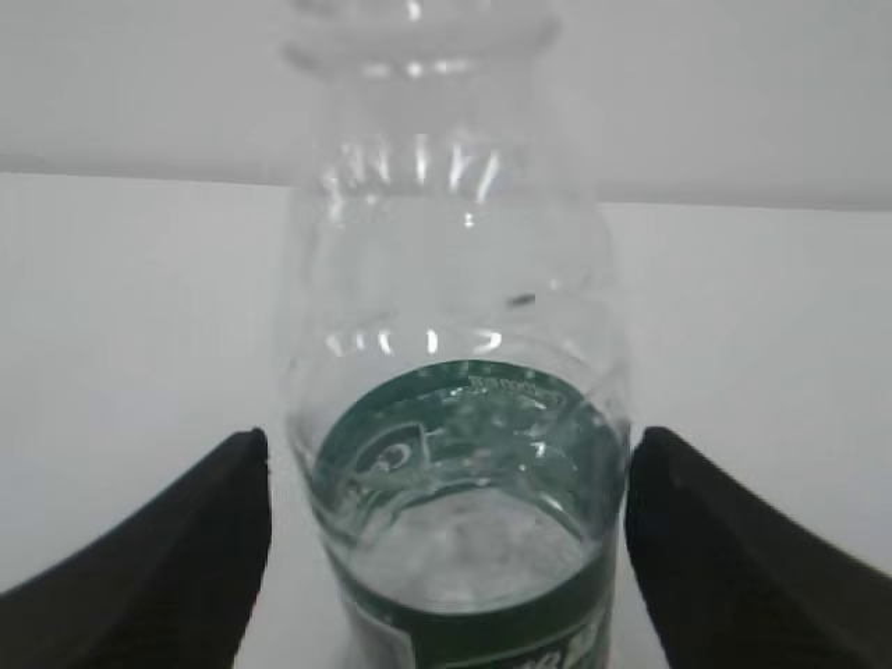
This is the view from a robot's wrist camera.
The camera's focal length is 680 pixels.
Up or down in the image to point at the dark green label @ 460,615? down
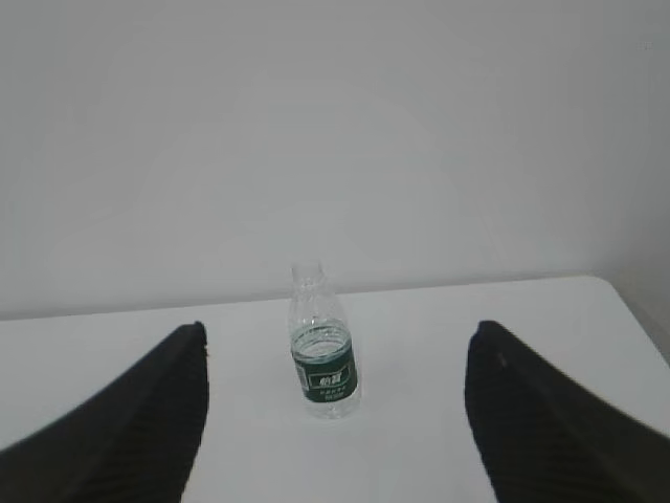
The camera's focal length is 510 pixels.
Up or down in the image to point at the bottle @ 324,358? down
